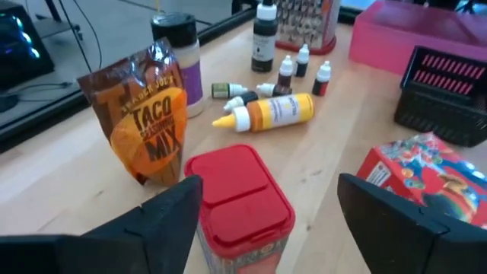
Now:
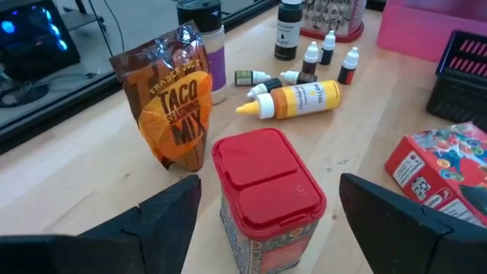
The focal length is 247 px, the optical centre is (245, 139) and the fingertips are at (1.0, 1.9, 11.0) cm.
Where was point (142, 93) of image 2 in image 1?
[113, 112]
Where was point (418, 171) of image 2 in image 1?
[385, 181]
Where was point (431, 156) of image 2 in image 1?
[396, 166]
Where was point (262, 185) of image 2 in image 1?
[232, 202]
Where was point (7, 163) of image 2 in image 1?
out of view
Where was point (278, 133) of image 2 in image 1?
[249, 149]
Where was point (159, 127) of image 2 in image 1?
[132, 144]
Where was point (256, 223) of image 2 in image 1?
[227, 242]
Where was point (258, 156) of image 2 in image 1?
[229, 173]
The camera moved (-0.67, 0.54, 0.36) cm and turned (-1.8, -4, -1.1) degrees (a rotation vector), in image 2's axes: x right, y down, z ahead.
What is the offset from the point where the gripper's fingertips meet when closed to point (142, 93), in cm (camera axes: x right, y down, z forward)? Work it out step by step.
Same point in image 1: (113, 112)
Lens distortion: small, but the parallax is too slight for a reliable depth
Estimated depth ≈ 16.2 cm
Right of the camera = (x - centre x) * depth / focal length = (142 - 245) * 16.2 / 247 = -6.8 cm
Down from the camera = (y - centre y) * depth / focal length = (93 - 139) * 16.2 / 247 = -3.0 cm
Offset = (right, down, depth) - fingertips = (-6.8, -3.0, 16.2) - (1.0, 1.9, 11.0) = (-7.8, -4.9, 5.2) cm
Is that point where the fingertips would close? no
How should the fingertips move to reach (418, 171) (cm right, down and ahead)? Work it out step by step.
Same point in image 1: (385, 181)
Lens distortion: small
Corrected for the turn = (385, 181) rotated by (1.8, 4, 1.1) degrees = (407, 178)
Parallax in x = 407 - 418 = -11 px
Pixels from centre = 407 - 245 = 162 px
Depth = (focal length * move right - pixels from centre * move ahead) / parallax = (247 * (-0.67) - 162 * 0.36) / (-11) = (-165.49 - 58.32) / (-11) = -223.81 / (-11) = 20.3 cm
Right of the camera ≈ 14.4 cm
Down from the camera ≈ 2.7 cm
Offset = (right, down, depth) - fingertips = (14.4, 2.7, 20.3) - (1.0, 1.9, 11.0) = (13.4, 0.8, 9.3) cm
Is that point where the fingertips would close? no
